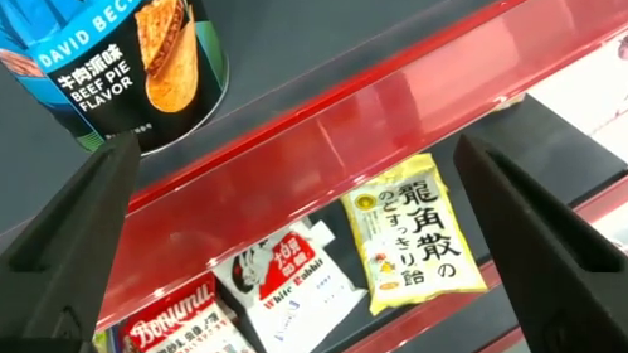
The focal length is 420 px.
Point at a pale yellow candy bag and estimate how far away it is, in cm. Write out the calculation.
Location: (415, 254)
Edge pixels: (357, 247), (456, 221)
Span in pixels = √((456 - 357)² + (247 - 221)²) = 102 px
Real span ≈ 12.5 cm
Depth = focal length × real span / span in pixels = 420 × 12.5 / 102 = 51.5 cm
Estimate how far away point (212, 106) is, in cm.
14.7
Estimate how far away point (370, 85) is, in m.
0.15
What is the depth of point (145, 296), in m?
0.15
